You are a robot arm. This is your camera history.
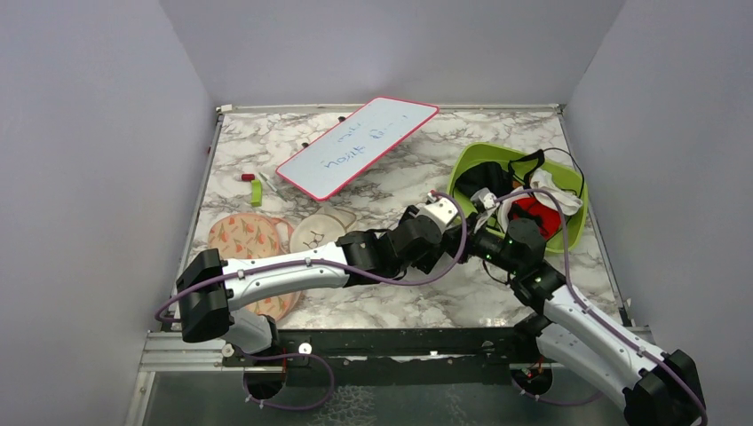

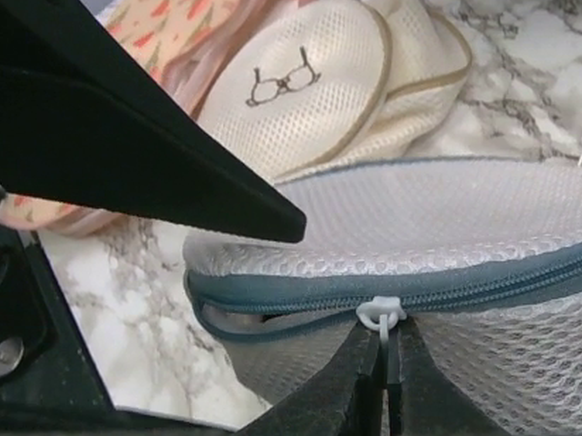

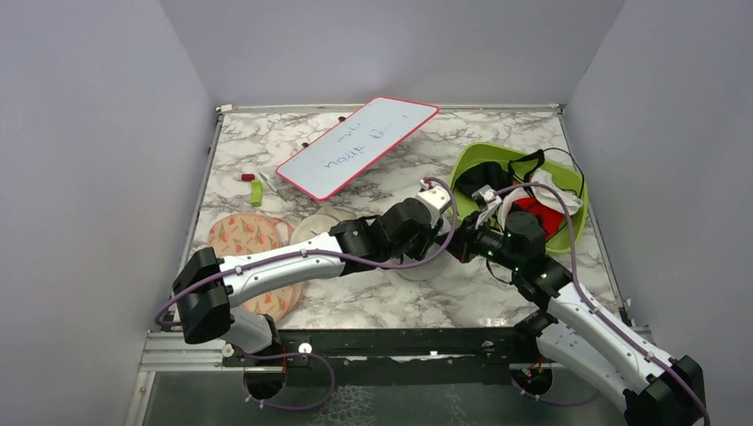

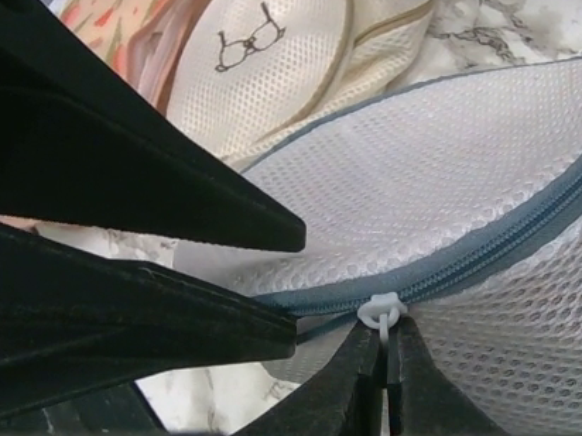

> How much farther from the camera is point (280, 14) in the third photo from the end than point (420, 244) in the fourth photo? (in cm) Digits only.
37.9
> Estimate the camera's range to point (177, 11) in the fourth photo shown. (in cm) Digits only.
49.5
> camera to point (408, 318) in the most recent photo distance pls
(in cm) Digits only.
13.2
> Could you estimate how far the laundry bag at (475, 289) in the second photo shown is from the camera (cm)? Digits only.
12.4
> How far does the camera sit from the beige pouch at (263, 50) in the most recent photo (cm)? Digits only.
42.2
